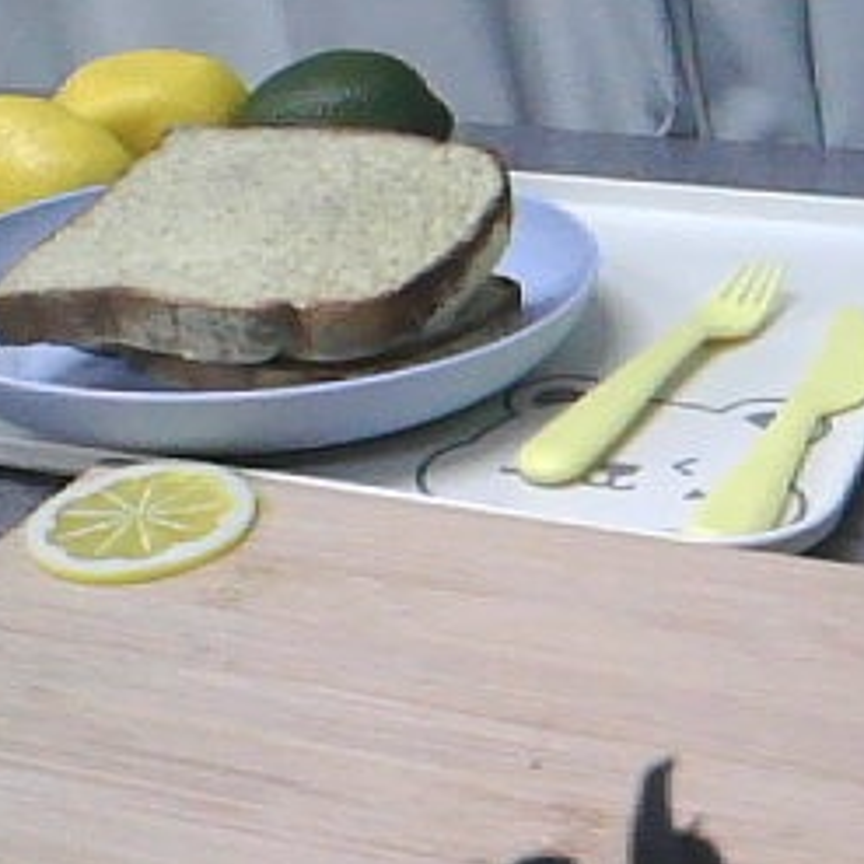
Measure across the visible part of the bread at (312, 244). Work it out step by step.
True size ≈ 14.3 cm
Endpoints: (43, 244), (505, 244)
Size in the image = 505 − 43 = 462 px
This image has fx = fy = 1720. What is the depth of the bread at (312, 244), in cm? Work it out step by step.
Depth = focal length × true size / size in the image = 1720 × 14.3 / 462 = 53.2 cm
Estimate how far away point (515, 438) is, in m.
0.514
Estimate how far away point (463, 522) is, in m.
0.446
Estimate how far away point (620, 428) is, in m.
0.507
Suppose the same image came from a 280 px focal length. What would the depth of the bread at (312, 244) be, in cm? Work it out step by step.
Depth = focal length × true size / size in the image = 280 × 14.3 / 462 = 8.7 cm
